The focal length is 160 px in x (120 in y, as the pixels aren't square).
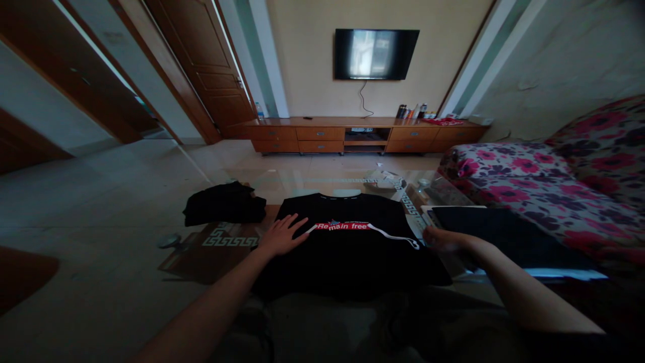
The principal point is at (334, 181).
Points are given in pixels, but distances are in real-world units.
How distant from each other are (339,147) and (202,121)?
1531 millimetres

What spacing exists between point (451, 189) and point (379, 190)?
17.09 inches

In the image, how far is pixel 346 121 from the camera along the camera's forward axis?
5.669 ft

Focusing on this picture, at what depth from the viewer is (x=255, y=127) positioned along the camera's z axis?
59.70 inches

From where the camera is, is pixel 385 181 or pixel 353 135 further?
pixel 353 135

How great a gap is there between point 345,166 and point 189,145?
197.1 centimetres

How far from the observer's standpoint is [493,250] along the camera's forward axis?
296 mm

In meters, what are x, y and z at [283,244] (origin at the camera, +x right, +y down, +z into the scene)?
(-0.135, 0.221, 0.415)

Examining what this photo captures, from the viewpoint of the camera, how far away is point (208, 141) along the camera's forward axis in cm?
181.5

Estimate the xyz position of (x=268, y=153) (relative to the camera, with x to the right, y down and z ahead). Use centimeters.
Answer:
(-71.9, -41.9, 171.0)

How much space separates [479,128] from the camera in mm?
1448

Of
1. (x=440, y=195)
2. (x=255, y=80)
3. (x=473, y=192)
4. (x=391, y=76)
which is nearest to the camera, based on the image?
(x=473, y=192)

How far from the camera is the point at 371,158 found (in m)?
1.646

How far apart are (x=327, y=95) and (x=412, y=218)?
5.464ft

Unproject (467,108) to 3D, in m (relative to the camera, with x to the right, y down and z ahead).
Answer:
(1.312, -0.960, 1.539)

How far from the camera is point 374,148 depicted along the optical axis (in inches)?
66.32

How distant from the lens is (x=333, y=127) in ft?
4.785

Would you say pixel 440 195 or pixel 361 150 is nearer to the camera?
pixel 440 195

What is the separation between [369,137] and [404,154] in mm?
466

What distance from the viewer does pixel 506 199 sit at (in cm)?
67.1

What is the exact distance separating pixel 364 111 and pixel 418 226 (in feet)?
5.312

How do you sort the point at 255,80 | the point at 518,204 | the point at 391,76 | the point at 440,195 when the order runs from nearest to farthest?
the point at 518,204 < the point at 440,195 < the point at 255,80 < the point at 391,76

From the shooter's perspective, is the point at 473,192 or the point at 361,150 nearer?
the point at 473,192
